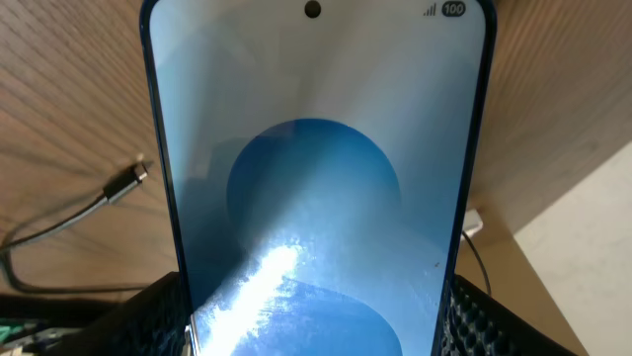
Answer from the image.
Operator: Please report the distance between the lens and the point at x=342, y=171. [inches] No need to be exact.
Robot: 3
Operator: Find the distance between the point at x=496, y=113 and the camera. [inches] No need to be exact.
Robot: 10
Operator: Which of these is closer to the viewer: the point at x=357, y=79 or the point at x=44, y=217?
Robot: point at x=357, y=79
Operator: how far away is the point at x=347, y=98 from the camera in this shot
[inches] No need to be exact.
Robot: 3
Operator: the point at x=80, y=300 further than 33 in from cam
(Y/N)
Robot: N
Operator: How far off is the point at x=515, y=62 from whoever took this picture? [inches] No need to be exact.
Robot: 8
